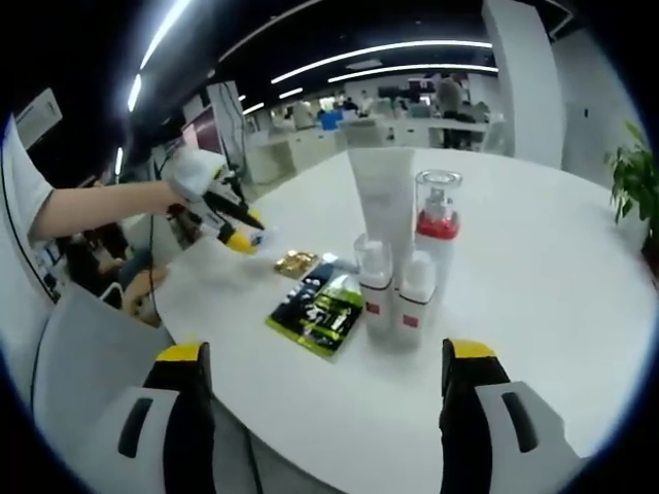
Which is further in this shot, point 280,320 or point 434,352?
point 280,320

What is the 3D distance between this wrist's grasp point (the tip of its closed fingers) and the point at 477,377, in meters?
0.083

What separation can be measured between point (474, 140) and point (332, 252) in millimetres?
3037

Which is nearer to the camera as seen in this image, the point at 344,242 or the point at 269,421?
the point at 269,421

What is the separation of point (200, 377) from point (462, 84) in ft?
17.852

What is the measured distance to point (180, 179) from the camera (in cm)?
25.8

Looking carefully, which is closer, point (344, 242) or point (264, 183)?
point (344, 242)

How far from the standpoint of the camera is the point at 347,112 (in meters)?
2.570

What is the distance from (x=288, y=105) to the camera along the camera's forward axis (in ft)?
14.300

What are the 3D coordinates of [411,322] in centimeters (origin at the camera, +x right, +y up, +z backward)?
(7.9, -6.9, -18.2)

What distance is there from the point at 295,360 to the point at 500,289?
0.289 m

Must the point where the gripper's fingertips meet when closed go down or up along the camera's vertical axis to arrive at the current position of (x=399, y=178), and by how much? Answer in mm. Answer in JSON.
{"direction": "up", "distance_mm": 116}

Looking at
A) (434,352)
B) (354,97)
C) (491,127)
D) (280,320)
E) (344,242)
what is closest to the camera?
(434,352)

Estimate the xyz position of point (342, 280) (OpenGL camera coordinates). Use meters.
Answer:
(0.024, -0.048, -0.320)

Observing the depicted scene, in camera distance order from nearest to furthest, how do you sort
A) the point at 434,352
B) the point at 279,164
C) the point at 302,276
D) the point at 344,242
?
the point at 434,352 → the point at 302,276 → the point at 344,242 → the point at 279,164

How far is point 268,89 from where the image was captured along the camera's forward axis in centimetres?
404.1

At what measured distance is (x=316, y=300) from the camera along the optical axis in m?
0.300

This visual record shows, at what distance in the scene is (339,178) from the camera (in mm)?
736

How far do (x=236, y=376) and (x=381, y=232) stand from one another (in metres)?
0.241

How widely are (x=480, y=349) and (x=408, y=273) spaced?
0.090m

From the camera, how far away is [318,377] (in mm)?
208

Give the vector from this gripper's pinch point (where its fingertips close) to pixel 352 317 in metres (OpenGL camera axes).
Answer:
(0.022, -0.031, -0.132)

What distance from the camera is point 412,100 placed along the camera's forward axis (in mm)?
3683

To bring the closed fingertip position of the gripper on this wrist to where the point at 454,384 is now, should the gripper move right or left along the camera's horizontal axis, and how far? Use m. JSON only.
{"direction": "right", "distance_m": 0.041}

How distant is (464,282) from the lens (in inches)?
10.24

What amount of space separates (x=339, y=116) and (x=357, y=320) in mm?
2914

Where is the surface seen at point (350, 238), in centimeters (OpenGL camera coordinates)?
(4.7, 1.9, -41.5)
